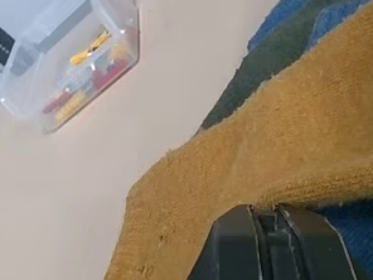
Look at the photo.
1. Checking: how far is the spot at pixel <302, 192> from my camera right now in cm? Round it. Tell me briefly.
Estimated at 9 cm.
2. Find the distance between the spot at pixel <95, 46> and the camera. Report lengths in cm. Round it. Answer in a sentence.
The spot at pixel <95, 46> sits about 41 cm away.
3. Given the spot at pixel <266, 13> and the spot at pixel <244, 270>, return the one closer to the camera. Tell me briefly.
The spot at pixel <244, 270>.
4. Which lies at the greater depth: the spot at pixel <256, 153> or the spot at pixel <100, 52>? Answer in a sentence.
I'd go with the spot at pixel <100, 52>.
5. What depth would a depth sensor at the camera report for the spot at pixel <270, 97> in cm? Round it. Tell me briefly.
Maybe 14 cm.
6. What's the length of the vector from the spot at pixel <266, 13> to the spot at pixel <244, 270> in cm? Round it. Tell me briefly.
Roughly 20 cm in a straight line.
